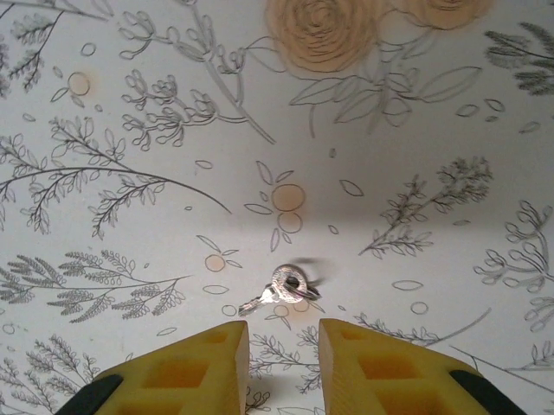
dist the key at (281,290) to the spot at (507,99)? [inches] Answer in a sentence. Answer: The Euclidean distance from the key at (281,290) to the spot at (507,99) measures 4.2 inches.
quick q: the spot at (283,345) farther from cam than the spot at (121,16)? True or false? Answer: true
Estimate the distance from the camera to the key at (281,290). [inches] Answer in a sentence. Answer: Along the camera's viewing axis, the key at (281,290) is 5.6 inches out.
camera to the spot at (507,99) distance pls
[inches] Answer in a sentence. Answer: The range from the camera to the spot at (507,99) is 4.4 inches.
